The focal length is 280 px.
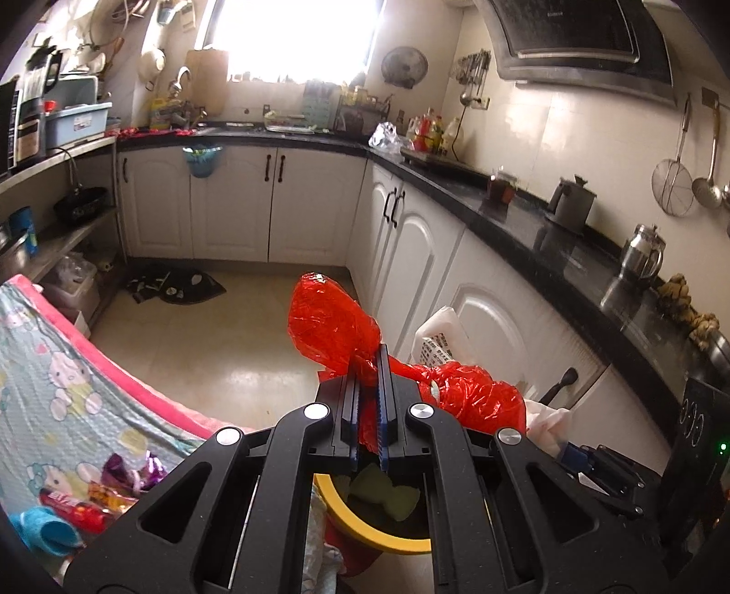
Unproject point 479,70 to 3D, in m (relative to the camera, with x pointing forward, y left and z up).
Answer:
(1.131, -0.651, 1.251)

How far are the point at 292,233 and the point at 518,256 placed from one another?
3.753 ft

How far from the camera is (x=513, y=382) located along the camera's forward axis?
39.0 centimetres

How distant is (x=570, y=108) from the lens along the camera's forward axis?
0.681 m

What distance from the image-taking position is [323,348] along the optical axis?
10.2 centimetres

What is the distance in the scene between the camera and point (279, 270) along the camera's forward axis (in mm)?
1428

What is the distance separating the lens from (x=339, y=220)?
1340 mm

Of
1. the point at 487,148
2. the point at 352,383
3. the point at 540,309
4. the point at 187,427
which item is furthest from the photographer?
the point at 487,148

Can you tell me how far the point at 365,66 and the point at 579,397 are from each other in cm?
194.1

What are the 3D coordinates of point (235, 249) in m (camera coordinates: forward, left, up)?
(1.302, 0.652, 0.209)

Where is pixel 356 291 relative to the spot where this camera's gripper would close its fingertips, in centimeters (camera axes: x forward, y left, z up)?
(119.0, 3.8, 3.2)

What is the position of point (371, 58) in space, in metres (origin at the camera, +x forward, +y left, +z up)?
(1.314, -0.041, 1.455)

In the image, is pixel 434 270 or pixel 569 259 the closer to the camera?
pixel 569 259

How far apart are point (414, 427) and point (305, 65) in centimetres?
192.5

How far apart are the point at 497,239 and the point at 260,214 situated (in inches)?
43.91

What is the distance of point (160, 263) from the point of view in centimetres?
122.1

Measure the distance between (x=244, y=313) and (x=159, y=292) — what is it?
1.564 feet

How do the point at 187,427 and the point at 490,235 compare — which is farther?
the point at 490,235

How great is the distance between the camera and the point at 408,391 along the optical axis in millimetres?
90

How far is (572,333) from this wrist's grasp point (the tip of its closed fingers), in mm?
318

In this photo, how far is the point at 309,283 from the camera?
0.361ft

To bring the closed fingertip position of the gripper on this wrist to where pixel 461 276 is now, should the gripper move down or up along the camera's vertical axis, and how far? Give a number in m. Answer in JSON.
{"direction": "up", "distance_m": 0.066}

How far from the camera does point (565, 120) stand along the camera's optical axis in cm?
72.0

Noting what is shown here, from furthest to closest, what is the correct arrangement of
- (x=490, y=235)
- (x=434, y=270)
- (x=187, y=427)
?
1. (x=434, y=270)
2. (x=490, y=235)
3. (x=187, y=427)

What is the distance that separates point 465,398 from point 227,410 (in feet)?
2.948

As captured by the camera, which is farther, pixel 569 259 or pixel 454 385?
pixel 569 259

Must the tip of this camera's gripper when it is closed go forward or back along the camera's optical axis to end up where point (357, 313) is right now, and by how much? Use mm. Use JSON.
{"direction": "back", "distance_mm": 21}
